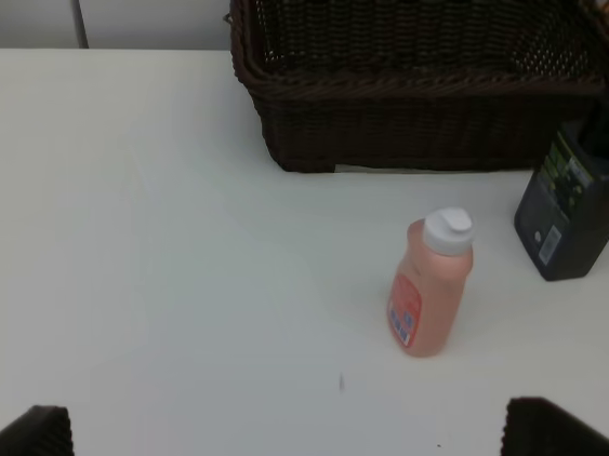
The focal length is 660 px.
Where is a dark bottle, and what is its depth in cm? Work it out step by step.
Pixel: (566, 211)
Endpoints: (561, 124), (561, 279)
Span in the image = 279 − 124 = 155 px
Real span ≈ 11.1 cm
Distance = focal length × real span / span in the image = 660 × 11.1 / 155 = 47.3 cm
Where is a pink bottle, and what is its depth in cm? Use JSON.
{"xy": [431, 283], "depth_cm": 38.8}
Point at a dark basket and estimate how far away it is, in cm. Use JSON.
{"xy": [404, 97], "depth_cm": 47.1}
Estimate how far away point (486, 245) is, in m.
0.508
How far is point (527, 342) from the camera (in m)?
0.451
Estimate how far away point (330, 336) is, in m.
0.451
